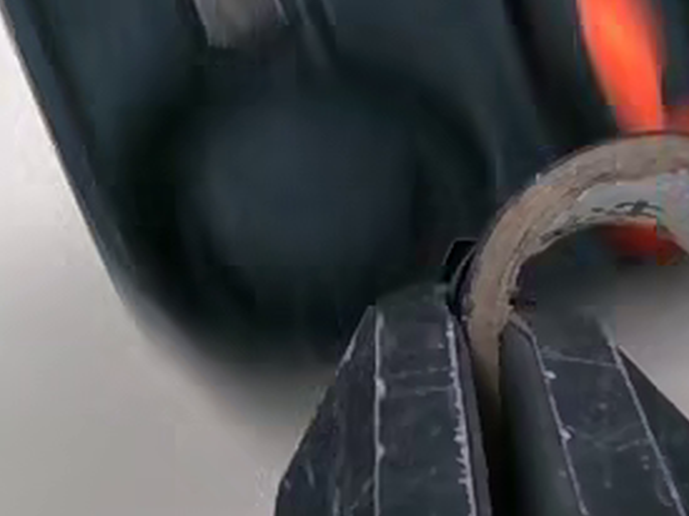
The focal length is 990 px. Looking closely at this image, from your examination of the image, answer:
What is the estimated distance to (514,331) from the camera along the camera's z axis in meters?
0.088

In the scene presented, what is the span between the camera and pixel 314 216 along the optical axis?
6.08 inches

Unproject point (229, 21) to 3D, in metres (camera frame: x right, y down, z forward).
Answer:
(-0.018, -0.039, 0.166)

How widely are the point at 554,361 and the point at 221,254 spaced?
3.15 inches

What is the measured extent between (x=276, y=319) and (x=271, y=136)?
3.0cm

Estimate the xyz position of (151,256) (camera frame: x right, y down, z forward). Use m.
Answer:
(-0.028, 0.000, 0.147)

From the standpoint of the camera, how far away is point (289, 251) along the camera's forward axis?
15.2 centimetres

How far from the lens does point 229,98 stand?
161 millimetres

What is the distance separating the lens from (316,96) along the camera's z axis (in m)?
0.161

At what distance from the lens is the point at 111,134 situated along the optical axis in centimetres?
15.4

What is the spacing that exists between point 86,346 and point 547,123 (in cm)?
8.3

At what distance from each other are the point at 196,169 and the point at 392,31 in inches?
1.58

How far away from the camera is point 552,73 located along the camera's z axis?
0.543 feet

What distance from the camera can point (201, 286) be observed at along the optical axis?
14.9cm

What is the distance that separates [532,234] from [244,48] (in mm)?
74

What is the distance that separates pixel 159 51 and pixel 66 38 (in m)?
0.014

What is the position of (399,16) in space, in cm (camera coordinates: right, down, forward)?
(1.0, -4.1, 16.7)

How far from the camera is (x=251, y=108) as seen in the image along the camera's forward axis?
0.160 meters
